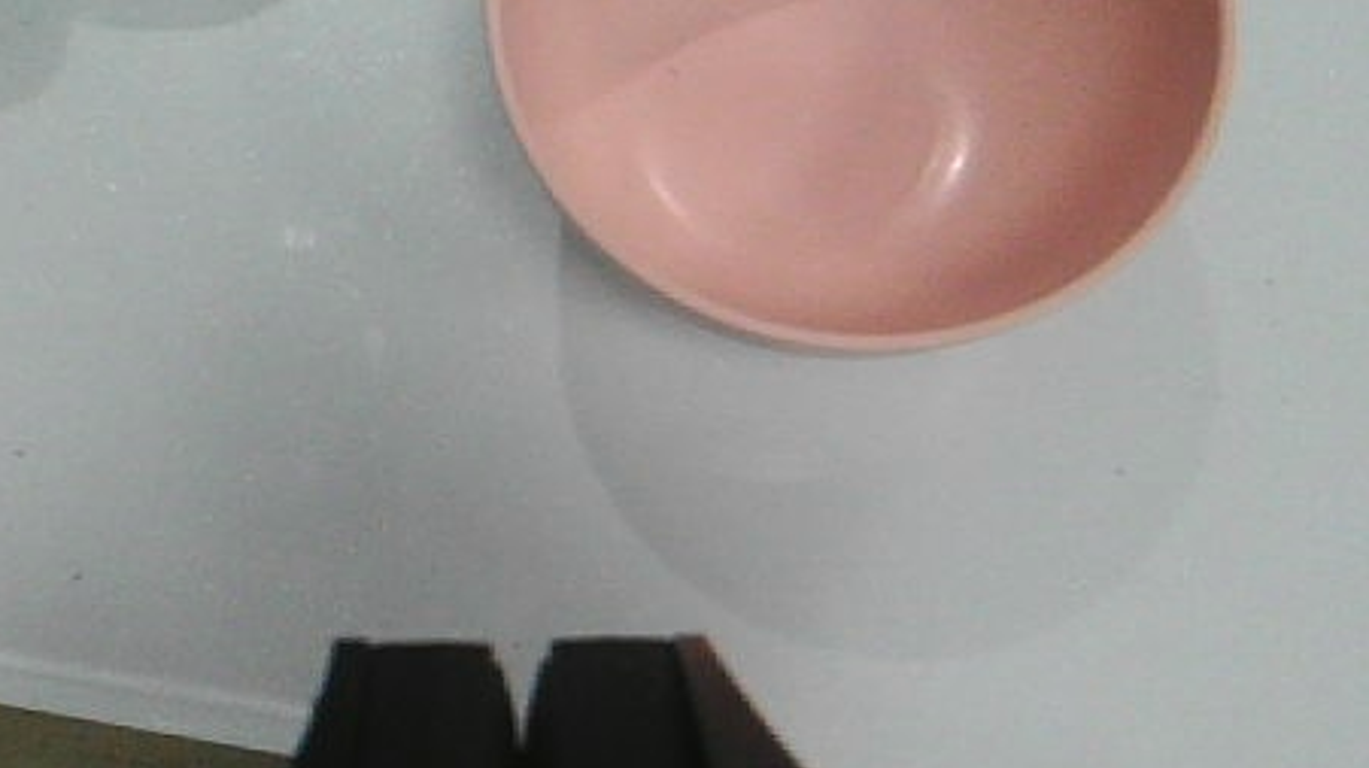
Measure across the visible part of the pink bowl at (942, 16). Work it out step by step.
Real size ≈ 13.4 cm
Endpoints: (490, 16), (1227, 16)
Size in the image = 1227 − 490 = 737 px
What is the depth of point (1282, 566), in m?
0.30
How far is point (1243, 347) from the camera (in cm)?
31.7
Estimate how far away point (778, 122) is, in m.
0.33
